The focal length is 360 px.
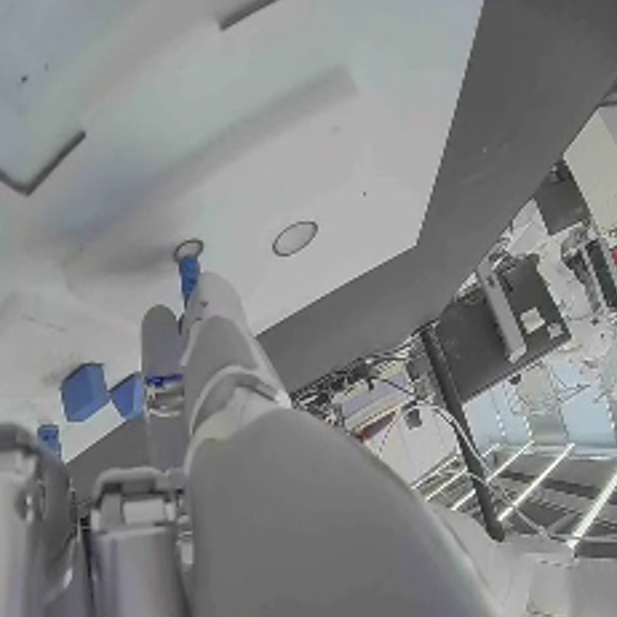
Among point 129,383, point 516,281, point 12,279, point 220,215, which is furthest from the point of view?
point 516,281

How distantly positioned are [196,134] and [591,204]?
2.341m

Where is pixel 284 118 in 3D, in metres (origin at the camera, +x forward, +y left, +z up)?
(0.112, 0.007, 0.048)

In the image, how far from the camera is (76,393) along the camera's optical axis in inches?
6.03

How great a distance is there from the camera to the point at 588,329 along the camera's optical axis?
252.8cm

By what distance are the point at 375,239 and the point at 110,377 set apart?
169mm

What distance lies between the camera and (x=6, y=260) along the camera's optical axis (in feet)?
0.301

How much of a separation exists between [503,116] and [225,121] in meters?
0.147

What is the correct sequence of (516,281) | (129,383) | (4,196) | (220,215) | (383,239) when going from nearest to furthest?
(4,196) < (220,215) < (129,383) < (383,239) < (516,281)

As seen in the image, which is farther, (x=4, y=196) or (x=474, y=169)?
(x=474, y=169)

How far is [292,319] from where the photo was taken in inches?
11.18

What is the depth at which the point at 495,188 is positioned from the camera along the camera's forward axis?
0.811ft

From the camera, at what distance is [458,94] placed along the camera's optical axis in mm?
142

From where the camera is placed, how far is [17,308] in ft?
0.350

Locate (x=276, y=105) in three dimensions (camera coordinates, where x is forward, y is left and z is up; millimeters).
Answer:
(106, 9, 49)

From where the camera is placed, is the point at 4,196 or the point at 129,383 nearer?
the point at 4,196

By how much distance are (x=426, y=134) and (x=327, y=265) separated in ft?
0.288

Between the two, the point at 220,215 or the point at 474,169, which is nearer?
the point at 220,215

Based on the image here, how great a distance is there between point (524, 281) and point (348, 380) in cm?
106.5

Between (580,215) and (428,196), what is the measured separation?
246.0cm

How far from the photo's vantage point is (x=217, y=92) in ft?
0.299

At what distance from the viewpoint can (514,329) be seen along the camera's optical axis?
3.974 ft

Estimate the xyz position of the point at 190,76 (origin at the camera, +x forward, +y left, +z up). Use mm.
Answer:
(82, 28, 47)
